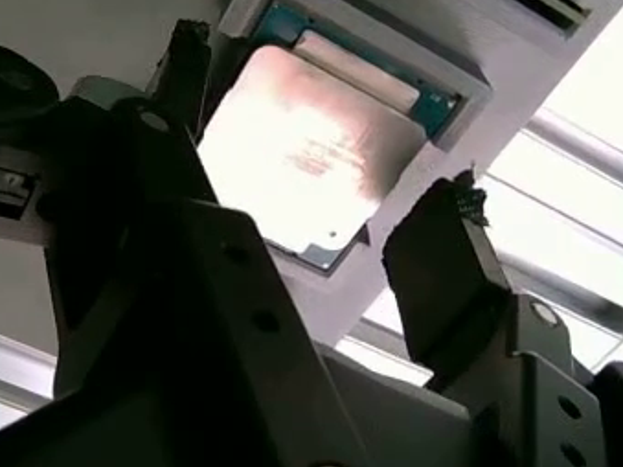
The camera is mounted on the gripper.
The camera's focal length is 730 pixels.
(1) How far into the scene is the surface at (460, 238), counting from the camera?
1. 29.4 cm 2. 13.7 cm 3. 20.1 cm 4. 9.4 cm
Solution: 2. 13.7 cm
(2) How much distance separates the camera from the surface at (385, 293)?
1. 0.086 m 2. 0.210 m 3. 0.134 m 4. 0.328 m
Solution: 2. 0.210 m
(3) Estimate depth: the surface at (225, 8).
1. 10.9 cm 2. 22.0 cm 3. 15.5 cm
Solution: 3. 15.5 cm
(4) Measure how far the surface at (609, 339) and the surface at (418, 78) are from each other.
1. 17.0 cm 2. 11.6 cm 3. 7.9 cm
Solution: 2. 11.6 cm
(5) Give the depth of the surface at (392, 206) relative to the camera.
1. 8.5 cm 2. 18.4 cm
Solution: 2. 18.4 cm
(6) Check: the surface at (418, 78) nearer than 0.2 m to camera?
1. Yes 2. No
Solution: 1. Yes
